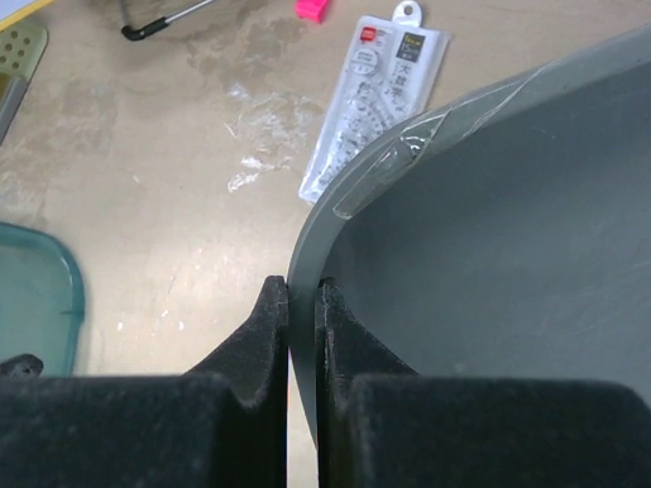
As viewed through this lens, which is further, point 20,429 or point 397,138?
point 397,138

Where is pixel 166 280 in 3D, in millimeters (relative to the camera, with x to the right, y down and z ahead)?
(-159, 36, 490)

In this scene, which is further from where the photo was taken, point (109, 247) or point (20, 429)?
point (109, 247)

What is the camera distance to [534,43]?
1.340 ft

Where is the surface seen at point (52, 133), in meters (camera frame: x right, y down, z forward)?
(-0.301, -0.122, 0.530)

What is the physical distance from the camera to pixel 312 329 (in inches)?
5.39

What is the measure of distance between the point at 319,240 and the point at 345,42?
0.37 meters

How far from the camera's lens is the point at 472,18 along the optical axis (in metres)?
0.42

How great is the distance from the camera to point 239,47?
0.47 meters

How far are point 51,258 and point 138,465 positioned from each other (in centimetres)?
57.1

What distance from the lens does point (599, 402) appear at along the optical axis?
3.5 cm

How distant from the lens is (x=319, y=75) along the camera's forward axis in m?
0.45

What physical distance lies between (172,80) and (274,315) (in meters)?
0.45

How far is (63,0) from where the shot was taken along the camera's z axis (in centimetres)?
53.1

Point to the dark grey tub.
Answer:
(502, 253)

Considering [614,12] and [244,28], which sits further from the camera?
[244,28]

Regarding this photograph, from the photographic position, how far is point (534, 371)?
0.685ft

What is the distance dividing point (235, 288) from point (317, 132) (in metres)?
0.17
